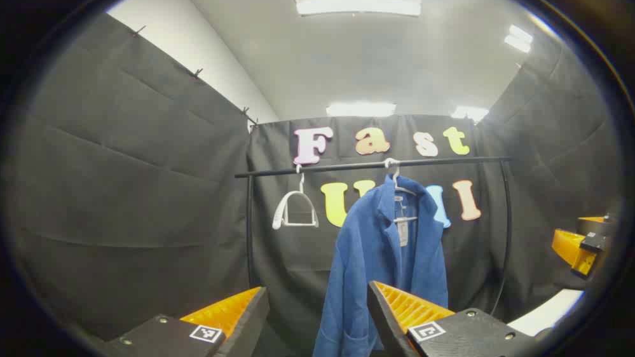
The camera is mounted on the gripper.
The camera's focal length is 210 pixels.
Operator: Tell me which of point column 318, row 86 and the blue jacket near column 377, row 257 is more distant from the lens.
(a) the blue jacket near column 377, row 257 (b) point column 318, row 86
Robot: (b)
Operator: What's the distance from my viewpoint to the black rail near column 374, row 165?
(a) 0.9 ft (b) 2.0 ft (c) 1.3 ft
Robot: (b)
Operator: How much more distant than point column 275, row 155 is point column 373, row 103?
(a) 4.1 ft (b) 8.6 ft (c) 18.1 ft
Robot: (a)
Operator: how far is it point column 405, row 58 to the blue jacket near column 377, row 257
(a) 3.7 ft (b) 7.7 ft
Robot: (b)
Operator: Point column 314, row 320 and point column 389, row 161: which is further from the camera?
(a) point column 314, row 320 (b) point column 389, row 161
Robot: (a)
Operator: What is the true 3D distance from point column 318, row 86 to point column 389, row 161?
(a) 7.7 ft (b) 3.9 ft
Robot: (a)
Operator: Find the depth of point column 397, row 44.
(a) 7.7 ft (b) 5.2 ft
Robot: (b)
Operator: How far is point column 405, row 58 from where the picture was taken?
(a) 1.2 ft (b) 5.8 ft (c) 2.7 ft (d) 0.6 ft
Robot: (b)
